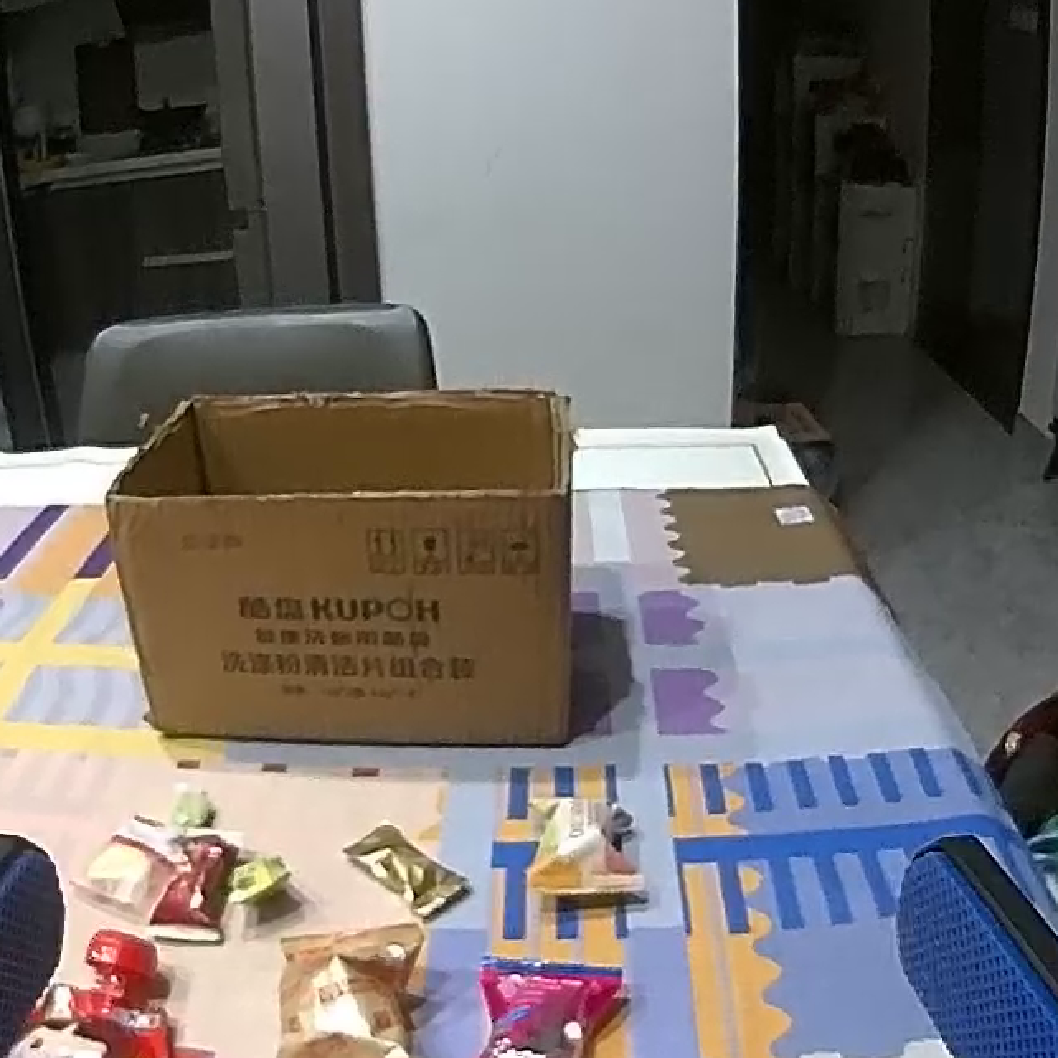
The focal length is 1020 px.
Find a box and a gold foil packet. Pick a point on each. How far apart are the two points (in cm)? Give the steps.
Box: pixel (332, 568), depth ≈ 48.5 cm
Gold foil packet: pixel (387, 859), depth ≈ 45.6 cm
Difference in the image plane ≈ 13.7 cm
Depth difference = 48.5 - 45.6 = 2.9 cm
Straight-line distance = √(difference in the image plane² + depth difference²) = √(13.7² + 2.9²) = 14.0 cm
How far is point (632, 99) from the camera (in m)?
1.50
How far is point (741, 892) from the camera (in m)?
0.44
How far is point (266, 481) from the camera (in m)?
0.63
